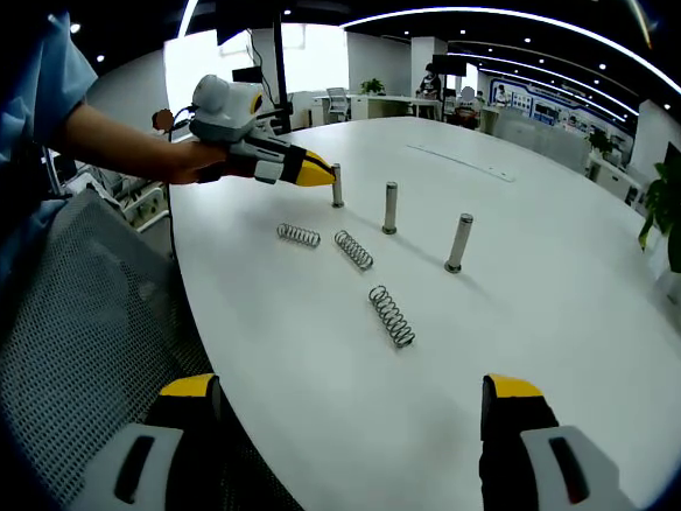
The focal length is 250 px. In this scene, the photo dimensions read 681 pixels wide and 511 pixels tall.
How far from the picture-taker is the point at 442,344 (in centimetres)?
15.9

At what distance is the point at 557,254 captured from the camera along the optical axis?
0.226 m

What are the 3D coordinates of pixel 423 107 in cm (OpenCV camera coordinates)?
(130.9, -240.3, 330.6)

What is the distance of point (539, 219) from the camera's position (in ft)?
0.960

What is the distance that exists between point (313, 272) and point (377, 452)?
0.161 meters

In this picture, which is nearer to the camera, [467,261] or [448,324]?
[448,324]

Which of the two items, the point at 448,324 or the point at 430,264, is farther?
the point at 430,264

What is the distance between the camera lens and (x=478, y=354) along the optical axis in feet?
0.486

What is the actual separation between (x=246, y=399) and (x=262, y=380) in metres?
0.018

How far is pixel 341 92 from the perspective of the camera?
3580 mm

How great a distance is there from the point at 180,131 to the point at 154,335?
2937 mm

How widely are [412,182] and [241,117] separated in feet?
0.924

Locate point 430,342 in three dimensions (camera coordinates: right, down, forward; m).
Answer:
(0.065, 0.063, 0.162)

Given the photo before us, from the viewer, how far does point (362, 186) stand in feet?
1.242

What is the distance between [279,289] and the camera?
212mm

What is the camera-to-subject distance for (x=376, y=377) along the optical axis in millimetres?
145

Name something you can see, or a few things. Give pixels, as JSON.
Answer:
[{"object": "mesh chair", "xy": [82, 327]}]

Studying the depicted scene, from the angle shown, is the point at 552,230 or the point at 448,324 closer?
the point at 448,324
